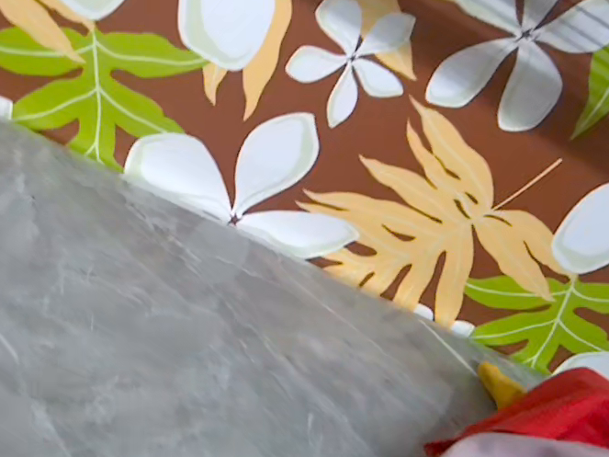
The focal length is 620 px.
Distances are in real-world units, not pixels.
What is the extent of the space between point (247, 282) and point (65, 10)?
0.825 feet

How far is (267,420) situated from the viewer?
15.74 inches

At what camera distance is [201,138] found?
549mm

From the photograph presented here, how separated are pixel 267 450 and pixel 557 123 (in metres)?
0.37

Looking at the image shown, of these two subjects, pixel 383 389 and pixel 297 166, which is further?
pixel 297 166

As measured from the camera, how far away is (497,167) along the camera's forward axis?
0.61 meters

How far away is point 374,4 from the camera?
0.52m

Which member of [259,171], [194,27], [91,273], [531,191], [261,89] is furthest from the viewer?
[531,191]

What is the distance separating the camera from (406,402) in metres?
0.51

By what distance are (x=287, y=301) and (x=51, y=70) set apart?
0.27 m

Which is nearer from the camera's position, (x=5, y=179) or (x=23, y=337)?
(x=23, y=337)

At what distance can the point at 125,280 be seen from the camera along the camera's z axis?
41.5 cm

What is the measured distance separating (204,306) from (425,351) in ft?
0.76

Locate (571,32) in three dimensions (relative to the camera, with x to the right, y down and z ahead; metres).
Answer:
(0.194, -0.138, 0.552)

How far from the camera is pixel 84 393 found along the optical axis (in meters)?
0.32

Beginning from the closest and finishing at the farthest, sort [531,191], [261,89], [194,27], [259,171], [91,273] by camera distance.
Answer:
[91,273]
[194,27]
[261,89]
[259,171]
[531,191]

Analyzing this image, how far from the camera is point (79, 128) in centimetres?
52.5

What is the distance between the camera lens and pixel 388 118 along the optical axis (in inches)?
22.29

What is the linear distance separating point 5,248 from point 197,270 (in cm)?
15.5

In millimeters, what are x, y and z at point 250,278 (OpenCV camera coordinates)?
(-47, 38, 511)

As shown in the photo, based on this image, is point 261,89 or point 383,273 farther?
point 383,273

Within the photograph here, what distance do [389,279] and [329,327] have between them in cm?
14.8

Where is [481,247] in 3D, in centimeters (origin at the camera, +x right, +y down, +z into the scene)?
(15.8, 1.9, 65.1)
